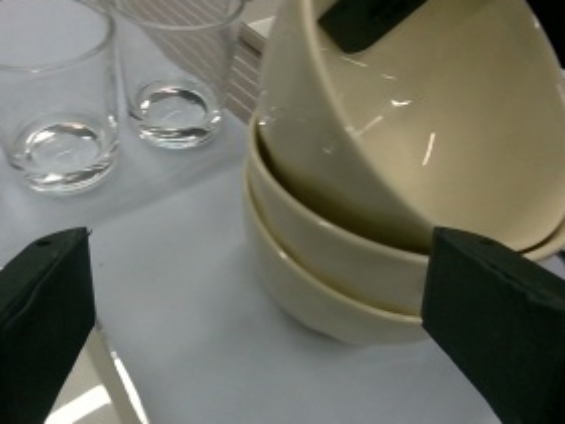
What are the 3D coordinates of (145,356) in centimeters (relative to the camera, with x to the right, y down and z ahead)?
(-6.2, 6.6, 19.0)

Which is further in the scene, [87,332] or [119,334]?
[119,334]

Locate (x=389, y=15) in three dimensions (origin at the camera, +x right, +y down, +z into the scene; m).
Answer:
(0.041, -0.077, 0.179)

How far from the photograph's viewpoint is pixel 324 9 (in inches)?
7.11

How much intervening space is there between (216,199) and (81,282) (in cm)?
17.7

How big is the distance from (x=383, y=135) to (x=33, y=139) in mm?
169

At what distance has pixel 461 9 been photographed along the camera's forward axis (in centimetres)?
19.6

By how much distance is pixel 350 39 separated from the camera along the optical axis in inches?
7.27

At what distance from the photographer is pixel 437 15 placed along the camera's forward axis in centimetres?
19.7

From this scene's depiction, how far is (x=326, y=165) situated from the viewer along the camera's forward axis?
0.434 feet

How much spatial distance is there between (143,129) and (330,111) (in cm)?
17.8

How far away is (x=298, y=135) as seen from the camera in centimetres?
13.7

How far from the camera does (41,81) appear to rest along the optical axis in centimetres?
17.8

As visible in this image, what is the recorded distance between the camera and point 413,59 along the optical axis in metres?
0.20

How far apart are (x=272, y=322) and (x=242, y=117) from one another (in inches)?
6.17

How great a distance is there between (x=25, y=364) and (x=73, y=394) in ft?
0.42

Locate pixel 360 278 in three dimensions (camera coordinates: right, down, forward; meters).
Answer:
(0.025, 0.022, 0.146)

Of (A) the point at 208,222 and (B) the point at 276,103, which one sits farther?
(A) the point at 208,222

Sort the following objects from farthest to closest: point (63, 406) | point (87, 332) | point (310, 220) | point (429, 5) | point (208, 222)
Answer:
point (208, 222), point (429, 5), point (63, 406), point (310, 220), point (87, 332)

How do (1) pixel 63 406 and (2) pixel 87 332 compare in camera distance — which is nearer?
(2) pixel 87 332

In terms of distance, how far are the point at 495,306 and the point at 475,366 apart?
13mm

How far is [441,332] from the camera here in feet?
0.29

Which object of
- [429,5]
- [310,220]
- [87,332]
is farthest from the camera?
[429,5]
